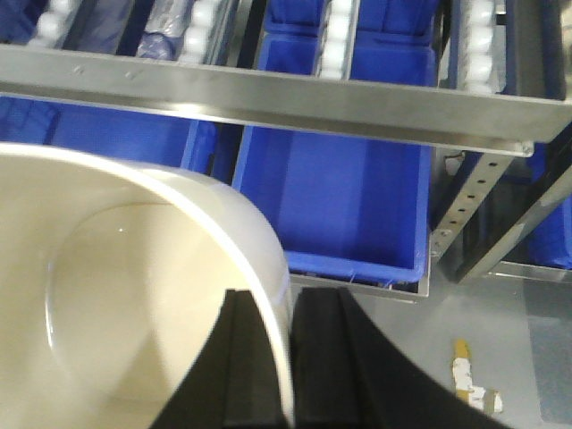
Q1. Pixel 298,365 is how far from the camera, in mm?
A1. 85 mm

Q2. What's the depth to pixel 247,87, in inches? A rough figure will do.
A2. 18 in

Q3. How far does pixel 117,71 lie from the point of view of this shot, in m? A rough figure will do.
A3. 0.46 m

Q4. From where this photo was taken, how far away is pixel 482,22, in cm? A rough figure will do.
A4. 49 cm

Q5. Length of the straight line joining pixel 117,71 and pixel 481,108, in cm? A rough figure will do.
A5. 36 cm

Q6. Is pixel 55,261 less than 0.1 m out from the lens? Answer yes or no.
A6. no

